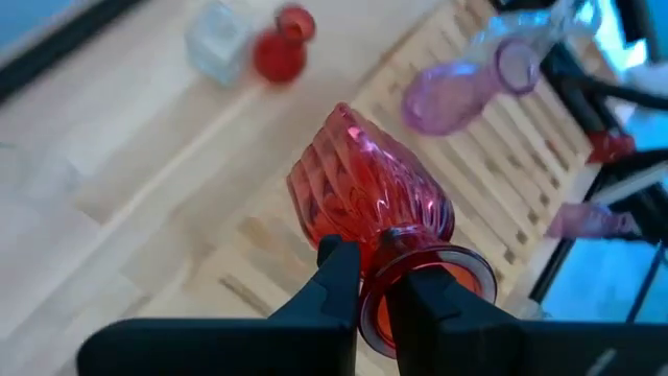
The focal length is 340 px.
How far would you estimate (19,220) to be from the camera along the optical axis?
0.320 m

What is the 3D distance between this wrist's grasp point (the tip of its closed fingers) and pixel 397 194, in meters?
0.023

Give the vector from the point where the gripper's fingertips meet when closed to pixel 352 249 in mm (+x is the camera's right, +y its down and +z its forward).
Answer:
(-6, -3, -15)

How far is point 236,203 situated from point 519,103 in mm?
338

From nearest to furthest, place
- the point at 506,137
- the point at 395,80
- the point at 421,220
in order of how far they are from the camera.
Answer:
1. the point at 421,220
2. the point at 395,80
3. the point at 506,137

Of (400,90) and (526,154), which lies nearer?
(400,90)

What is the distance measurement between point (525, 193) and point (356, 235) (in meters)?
0.298

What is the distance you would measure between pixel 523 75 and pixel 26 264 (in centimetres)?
45.1

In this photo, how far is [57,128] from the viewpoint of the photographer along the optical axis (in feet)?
1.110

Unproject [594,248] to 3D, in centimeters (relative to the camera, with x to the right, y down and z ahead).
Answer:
(149.8, 33.0, 194.4)

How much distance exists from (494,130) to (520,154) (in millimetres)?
42

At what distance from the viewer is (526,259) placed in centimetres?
34.4

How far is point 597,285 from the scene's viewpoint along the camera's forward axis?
1.947 metres

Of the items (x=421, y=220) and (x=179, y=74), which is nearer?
(x=421, y=220)

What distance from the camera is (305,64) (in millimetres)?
444

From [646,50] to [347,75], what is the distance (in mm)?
624

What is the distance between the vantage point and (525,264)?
13.48 inches

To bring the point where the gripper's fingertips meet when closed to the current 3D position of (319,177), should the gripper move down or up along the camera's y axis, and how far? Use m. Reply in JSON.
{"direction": "up", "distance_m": 0.025}

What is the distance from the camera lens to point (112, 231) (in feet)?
1.157

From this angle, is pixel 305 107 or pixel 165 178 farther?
pixel 305 107

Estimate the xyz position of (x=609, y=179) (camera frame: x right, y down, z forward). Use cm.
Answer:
(53.4, -2.4, 65.6)

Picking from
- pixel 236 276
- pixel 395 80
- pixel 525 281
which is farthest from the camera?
pixel 525 281

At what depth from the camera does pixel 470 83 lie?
233mm

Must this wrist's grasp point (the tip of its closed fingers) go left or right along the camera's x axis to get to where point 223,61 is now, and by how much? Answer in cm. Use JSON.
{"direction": "left", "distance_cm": 12.8}

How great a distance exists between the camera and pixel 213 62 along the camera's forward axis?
361mm

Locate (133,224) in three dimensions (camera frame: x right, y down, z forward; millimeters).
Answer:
(-221, 35, 362)

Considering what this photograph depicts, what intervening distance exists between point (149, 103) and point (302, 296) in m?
0.386
